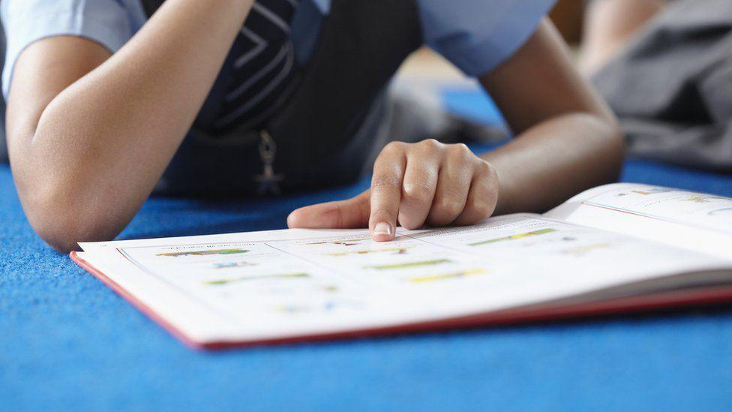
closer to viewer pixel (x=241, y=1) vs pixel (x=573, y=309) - pixel (x=573, y=309)
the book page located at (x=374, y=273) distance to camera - 547mm
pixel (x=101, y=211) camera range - 678mm
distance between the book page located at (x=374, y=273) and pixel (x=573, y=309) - 97mm
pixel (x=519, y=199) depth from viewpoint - 732mm
